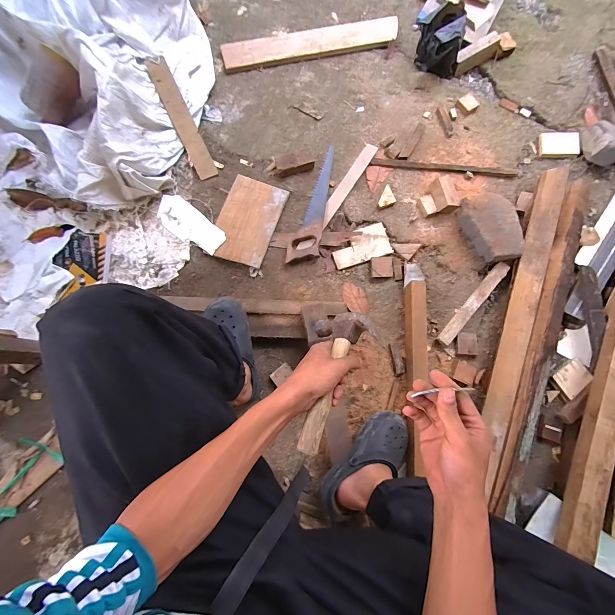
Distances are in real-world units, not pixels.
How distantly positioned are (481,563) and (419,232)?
0.789m

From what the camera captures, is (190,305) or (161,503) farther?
(190,305)

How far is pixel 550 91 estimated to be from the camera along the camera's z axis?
1.034 m

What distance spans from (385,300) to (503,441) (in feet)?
1.481

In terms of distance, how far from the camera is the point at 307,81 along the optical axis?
1015mm

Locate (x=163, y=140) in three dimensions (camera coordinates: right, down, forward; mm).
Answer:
(-445, -517, 922)

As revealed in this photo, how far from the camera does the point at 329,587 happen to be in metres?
0.350

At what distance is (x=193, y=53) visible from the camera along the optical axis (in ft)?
3.292

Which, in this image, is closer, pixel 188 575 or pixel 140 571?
pixel 140 571

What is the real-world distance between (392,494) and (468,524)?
277 millimetres

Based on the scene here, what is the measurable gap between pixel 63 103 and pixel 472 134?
4.173 feet

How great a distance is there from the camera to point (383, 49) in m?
1.040

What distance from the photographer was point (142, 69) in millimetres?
946

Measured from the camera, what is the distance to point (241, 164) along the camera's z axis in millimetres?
946

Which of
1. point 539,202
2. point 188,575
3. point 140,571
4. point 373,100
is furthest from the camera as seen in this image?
point 373,100

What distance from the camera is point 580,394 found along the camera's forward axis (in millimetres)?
773

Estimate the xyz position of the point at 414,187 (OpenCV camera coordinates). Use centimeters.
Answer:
(33.5, -37.6, 93.6)

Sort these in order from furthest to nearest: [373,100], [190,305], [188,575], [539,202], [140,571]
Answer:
[373,100]
[539,202]
[190,305]
[188,575]
[140,571]

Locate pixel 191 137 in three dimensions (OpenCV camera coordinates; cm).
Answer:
(-36.7, -53.7, 94.2)

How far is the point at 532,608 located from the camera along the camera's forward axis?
0.329 m

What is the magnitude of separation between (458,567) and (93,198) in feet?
3.539

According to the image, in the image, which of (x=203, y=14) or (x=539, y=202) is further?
(x=203, y=14)

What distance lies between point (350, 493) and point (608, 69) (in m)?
1.590
